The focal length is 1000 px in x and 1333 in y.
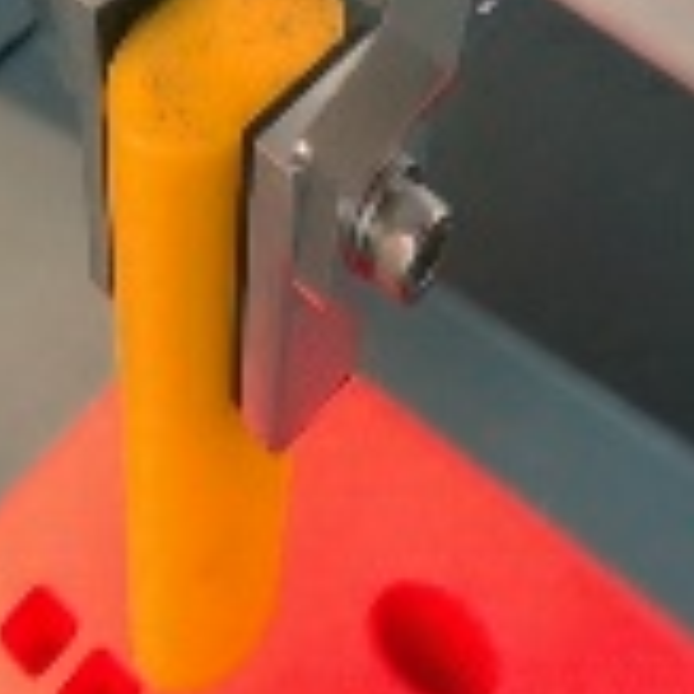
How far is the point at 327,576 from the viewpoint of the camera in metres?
0.290

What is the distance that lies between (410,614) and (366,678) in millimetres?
29

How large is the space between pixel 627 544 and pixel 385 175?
27.7 centimetres

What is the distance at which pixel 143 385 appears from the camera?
146 millimetres

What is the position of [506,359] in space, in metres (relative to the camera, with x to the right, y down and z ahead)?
(0.062, 0.005, 0.413)

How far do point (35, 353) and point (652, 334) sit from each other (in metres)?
0.235

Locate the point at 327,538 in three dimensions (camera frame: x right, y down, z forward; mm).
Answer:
(-6, 43, 298)

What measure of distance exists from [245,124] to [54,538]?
0.189 meters

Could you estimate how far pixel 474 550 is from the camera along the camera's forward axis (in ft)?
0.986

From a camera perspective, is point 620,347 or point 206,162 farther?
point 620,347

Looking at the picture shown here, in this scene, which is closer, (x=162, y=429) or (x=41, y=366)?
(x=162, y=429)

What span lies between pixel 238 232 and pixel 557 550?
0.197 metres

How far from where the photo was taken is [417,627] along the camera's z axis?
0.985 feet

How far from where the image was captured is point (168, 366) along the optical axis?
0.142 meters

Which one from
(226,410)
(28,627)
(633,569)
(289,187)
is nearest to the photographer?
(289,187)

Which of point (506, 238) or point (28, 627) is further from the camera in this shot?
point (506, 238)

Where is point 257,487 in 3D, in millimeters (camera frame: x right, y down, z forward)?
(-15, 17, 163)

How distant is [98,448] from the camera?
1.009ft

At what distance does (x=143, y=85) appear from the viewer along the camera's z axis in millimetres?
131

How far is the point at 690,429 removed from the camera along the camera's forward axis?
1.291 ft

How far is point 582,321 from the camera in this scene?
1.317ft

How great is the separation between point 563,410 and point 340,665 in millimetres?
159

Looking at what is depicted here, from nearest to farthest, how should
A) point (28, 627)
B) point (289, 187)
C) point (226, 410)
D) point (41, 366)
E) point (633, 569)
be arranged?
point (289, 187), point (226, 410), point (28, 627), point (633, 569), point (41, 366)
